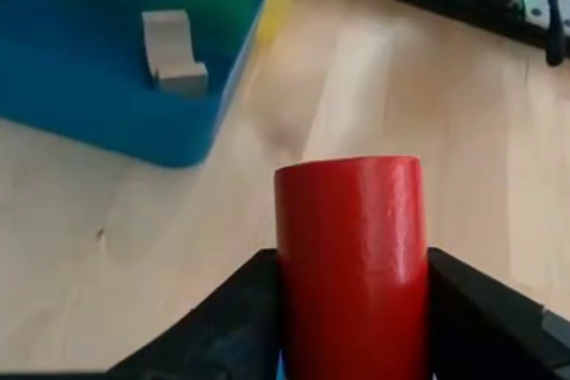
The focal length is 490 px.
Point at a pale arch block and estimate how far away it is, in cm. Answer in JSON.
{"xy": [171, 53], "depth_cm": 31.2}
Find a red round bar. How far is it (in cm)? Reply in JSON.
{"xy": [354, 288], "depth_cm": 8.5}
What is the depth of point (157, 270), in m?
0.25
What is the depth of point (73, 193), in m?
0.27
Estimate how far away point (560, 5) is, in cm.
44.6
